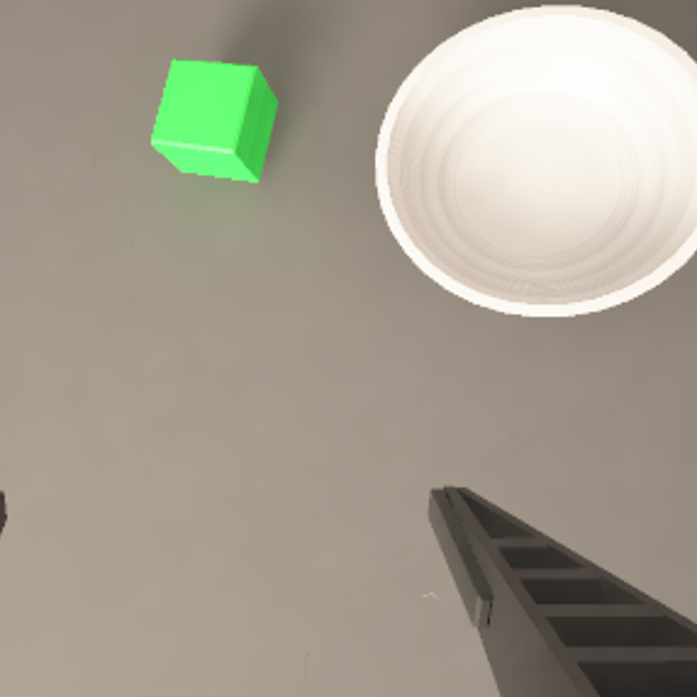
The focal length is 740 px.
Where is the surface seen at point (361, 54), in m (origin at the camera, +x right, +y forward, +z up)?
(0.004, 0.240, 0.097)

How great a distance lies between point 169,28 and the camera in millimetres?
253

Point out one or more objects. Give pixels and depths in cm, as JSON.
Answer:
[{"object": "bowl", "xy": [554, 162], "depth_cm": 22.3}, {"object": "cube", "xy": [215, 118], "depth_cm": 21.5}]

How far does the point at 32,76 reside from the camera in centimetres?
26.0

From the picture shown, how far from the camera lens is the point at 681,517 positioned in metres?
0.213

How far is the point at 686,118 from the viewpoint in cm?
20.4

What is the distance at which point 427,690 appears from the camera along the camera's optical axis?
217 millimetres

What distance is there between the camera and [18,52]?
0.263m

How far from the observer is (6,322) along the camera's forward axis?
25.0 cm

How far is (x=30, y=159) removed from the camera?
0.256 meters
